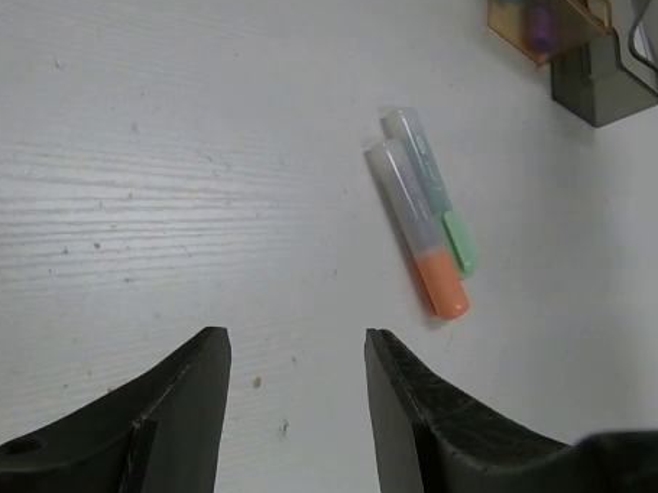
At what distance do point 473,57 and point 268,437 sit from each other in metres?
0.335

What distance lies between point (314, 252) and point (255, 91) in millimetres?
95

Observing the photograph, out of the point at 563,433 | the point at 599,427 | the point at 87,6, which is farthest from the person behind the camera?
the point at 599,427

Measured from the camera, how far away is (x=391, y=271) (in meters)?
0.346

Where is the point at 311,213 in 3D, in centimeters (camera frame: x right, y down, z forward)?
(-1.0, -1.8, 32.1)

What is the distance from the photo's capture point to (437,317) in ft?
1.177

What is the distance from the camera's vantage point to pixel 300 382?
289 mm

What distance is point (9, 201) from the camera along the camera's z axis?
0.230 m

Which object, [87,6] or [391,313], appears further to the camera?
[391,313]

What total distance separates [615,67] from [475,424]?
1.540 ft

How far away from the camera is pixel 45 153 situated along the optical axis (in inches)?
9.58

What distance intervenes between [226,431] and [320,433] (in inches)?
2.11

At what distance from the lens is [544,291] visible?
434 millimetres

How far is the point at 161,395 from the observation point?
0.310 feet

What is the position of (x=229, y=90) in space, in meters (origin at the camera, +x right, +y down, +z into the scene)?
(-0.054, -0.084, 0.309)

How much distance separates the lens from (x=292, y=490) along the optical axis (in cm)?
27.1

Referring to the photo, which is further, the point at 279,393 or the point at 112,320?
the point at 279,393

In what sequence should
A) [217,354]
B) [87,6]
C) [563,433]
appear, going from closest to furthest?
[217,354], [87,6], [563,433]

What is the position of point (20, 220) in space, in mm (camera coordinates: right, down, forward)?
(-127, -11, 231)

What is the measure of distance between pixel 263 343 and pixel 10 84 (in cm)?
16.2

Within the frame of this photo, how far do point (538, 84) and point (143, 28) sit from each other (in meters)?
0.352

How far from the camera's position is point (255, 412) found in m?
0.270

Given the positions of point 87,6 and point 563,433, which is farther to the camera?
point 563,433
